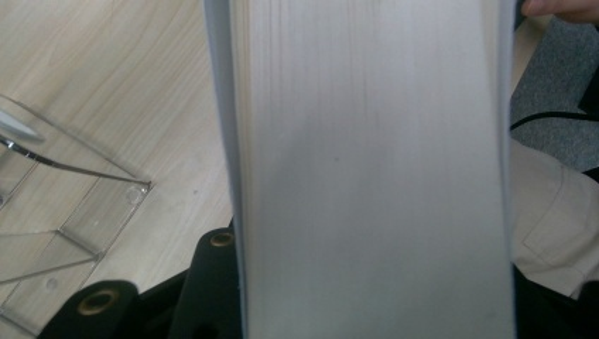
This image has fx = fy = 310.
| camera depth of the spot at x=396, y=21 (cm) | 6 |
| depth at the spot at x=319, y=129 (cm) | 6 |
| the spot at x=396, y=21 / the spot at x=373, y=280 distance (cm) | 5 |
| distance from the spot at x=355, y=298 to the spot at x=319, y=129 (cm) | 3 |
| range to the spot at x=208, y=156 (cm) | 30 |
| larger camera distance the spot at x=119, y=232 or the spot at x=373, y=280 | spot at x=119, y=232 |
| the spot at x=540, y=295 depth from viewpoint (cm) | 7 |
